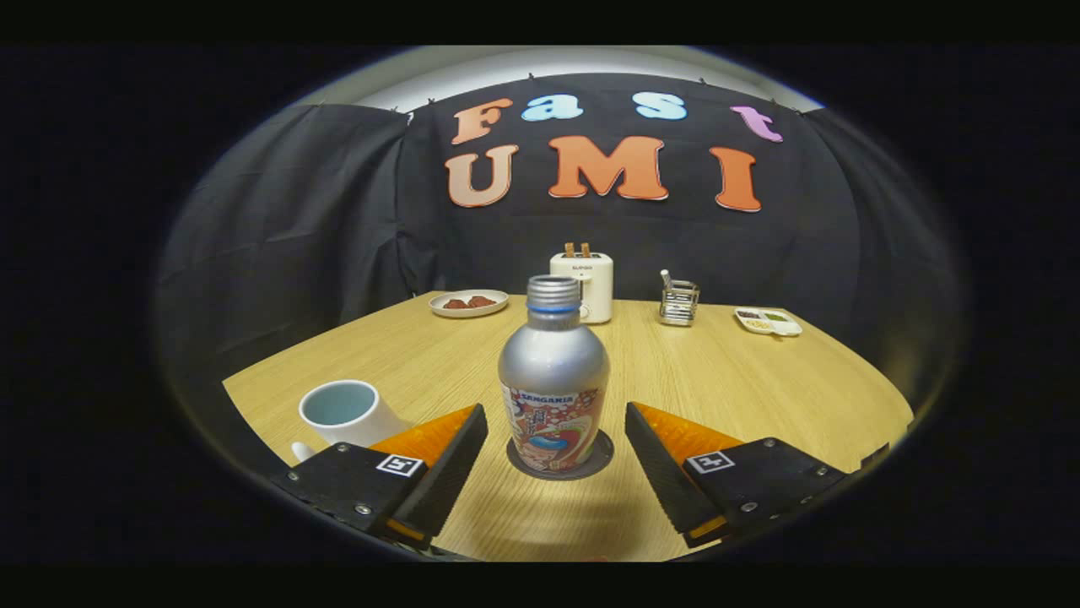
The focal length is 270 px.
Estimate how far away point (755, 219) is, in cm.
65.9
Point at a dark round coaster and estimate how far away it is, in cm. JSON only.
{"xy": [601, 460], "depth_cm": 21.0}
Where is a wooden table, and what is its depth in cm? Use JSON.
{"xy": [742, 380], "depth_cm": 32.3}
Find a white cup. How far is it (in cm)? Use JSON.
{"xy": [347, 412], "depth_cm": 17.6}
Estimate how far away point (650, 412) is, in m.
0.13
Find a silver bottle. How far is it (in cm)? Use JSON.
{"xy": [553, 380], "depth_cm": 15.0}
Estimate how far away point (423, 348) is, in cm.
47.9
